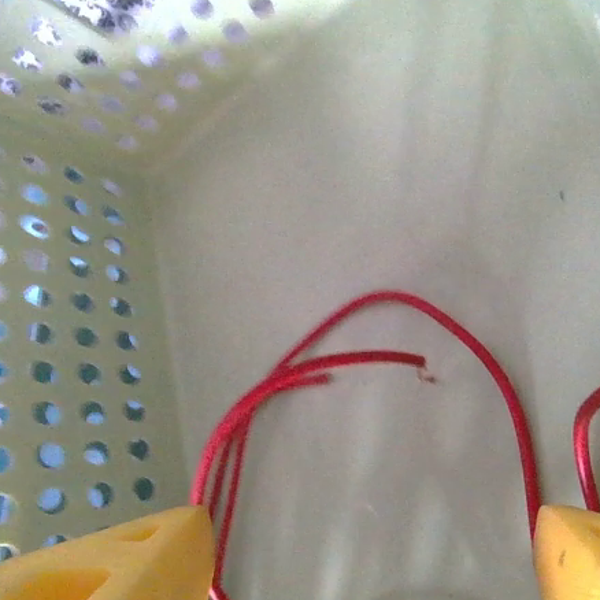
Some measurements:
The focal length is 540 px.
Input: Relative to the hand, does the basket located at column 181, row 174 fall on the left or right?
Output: Left.
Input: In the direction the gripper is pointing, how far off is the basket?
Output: ~23.3 centimetres.
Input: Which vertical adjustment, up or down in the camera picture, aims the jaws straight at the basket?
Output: Up.
